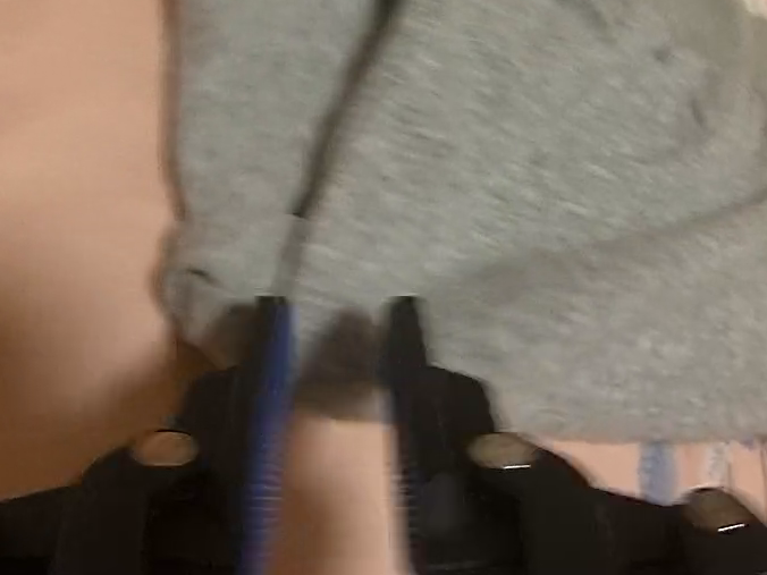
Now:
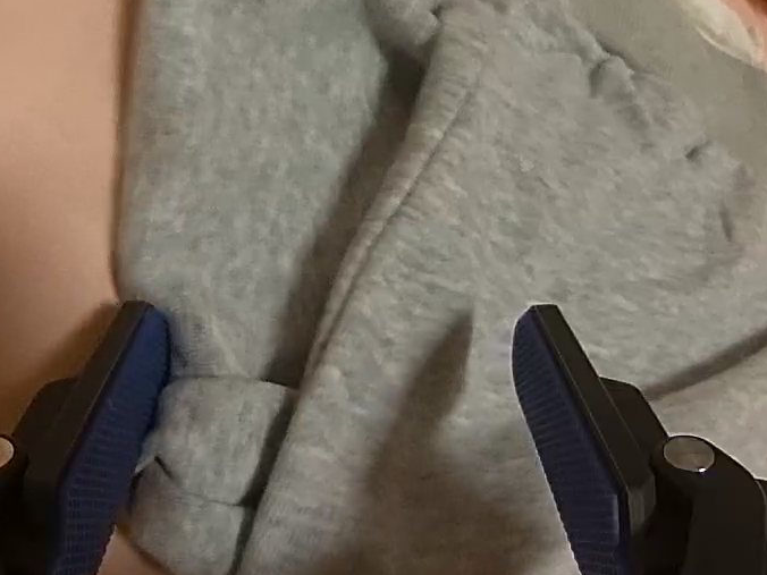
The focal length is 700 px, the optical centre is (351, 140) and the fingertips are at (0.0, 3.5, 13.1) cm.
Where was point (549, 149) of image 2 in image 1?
[513, 38]
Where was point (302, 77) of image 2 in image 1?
out of view
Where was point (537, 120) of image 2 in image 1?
[501, 17]
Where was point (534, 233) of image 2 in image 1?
[505, 101]
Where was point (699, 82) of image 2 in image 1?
out of view
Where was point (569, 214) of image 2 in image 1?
[536, 89]
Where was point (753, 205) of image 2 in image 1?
[724, 99]
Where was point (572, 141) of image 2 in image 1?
[535, 34]
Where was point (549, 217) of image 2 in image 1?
[518, 90]
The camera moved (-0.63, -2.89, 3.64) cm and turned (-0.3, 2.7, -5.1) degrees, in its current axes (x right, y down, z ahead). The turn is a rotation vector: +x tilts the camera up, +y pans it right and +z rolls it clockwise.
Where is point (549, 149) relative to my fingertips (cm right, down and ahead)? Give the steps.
Match in image 1: (513, 38)
Lens distortion: small
Corrected for the turn = (513, 38) rotated by (0.3, -2.7, 5.1) degrees = (487, 49)
Disparity in y = 49 - 149 = -100 px
Pixels from centre = 49 - 140 = -91 px
Depth = (focal length * move down - pixels from centre * move ahead) / disparity = (700 * (-2.89) - (-91) * 3.64) / (-100) = (-2023 - (-331.24)) / (-100) = -1691.76 / (-100) = 16.9 cm
Right of the camera = (x - centre x) * depth / focal length = (549 - 351) * 16.9 / 700 = 4.8 cm
Down from the camera = (y - centre y) * depth / focal length = (149 - 140) * 16.9 / 700 = 0.2 cm
From the fingertips = (right, down, depth) - fingertips = (4.8, 0.2, 16.9) - (0.0, 3.5, 13.1) = (4.8, -3.3, 3.8) cm
Between the fingers? no
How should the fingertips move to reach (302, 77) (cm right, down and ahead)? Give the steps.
Match in image 1: out of view, so can't triangulate
Estimated depth ≈ 15.0 cm
Right of the camera = (x - centre x) * depth / focal length = (302 - 351) * 15.0 / 700 = -1.1 cm
Down from the camera = (y - centre y) * depth / focal length = (77 - 140) * 15.0 / 700 = -1.4 cm
From the fingertips = (right, down, depth) - fingertips = (-1.1, -1.4, 15.0) - (0.0, 3.5, 13.1) = (-1.1, -4.9, 1.9) cm
Between the fingers? no
